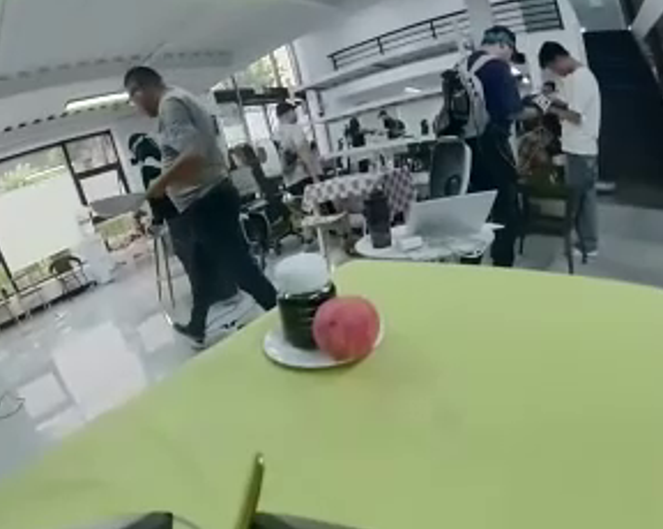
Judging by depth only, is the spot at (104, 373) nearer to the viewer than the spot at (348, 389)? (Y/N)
N
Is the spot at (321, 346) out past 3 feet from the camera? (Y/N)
N
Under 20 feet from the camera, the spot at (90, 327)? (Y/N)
Y
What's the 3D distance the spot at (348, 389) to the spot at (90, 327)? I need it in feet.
approx. 10.1 feet
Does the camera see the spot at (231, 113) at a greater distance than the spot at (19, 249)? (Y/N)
Y
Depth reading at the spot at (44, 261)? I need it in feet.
approx. 10.5 feet
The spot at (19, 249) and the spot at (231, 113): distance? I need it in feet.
approx. 10.3 feet
